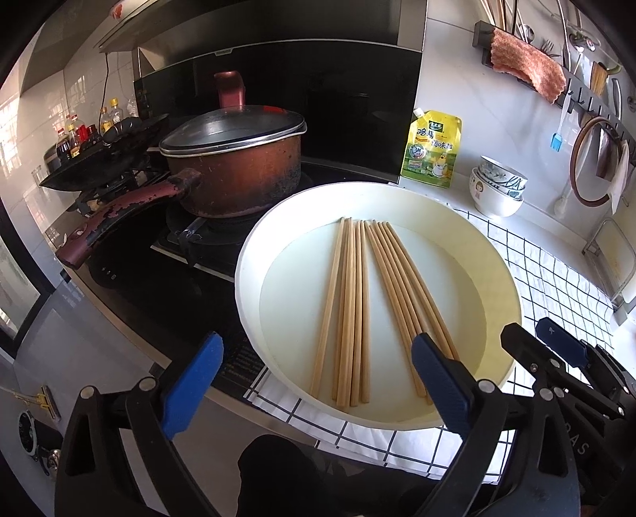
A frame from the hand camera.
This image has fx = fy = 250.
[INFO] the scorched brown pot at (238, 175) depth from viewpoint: 23.3 centimetres.
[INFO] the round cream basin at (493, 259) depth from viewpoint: 23.4 centimetres.
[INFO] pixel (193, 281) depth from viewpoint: 28.2 centimetres.
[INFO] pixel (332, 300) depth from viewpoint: 24.1 centimetres.
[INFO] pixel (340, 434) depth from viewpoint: 17.4 centimetres.
